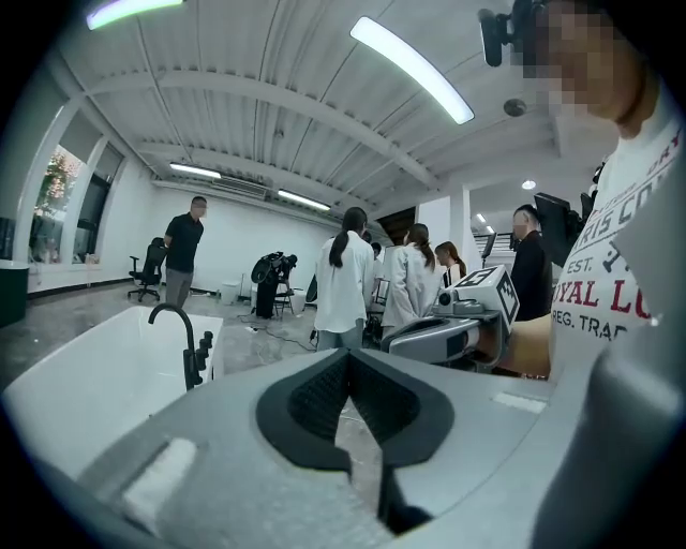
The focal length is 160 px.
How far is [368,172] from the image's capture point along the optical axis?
8.191ft

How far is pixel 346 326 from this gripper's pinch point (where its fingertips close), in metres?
0.941

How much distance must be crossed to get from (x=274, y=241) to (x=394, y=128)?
3644 millimetres

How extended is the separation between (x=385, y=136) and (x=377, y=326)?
9.015 feet

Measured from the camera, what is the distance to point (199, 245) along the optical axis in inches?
122.07

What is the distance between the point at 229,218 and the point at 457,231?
471.0cm

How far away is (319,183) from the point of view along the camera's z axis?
3.058 metres

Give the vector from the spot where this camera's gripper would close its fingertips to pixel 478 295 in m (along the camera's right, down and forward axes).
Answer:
(0.147, -0.025, 0.042)

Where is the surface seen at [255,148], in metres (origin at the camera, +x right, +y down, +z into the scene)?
(-1.444, -2.007, 2.076)

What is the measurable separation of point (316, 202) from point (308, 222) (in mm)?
1232

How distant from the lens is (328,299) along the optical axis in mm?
1064

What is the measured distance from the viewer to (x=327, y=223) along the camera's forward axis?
178.38 inches

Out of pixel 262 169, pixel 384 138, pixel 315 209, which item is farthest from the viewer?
pixel 315 209

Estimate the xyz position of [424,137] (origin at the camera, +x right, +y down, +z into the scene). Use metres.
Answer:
(1.000, -1.631, 1.517)

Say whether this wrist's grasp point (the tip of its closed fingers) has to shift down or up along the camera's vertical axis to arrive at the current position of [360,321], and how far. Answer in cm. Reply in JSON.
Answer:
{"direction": "down", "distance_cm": 27.8}

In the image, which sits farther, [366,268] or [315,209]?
[315,209]

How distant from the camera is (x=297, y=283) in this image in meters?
4.419

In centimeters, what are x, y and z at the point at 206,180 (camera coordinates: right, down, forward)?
(-320.7, -210.1, 278.9)

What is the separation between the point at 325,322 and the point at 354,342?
24.4 cm

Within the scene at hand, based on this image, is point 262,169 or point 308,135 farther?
point 262,169

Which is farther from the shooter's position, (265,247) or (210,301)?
(265,247)

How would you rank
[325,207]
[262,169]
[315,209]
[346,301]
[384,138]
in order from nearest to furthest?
1. [346,301]
2. [384,138]
3. [262,169]
4. [325,207]
5. [315,209]

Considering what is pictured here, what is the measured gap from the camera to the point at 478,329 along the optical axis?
13.7 cm

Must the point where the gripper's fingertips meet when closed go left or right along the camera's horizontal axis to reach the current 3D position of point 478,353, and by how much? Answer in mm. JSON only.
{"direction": "right", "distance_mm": 148}

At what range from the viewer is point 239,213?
3.537 m

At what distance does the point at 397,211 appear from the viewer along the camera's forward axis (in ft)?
10.785

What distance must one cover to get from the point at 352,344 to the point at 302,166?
2.980 metres
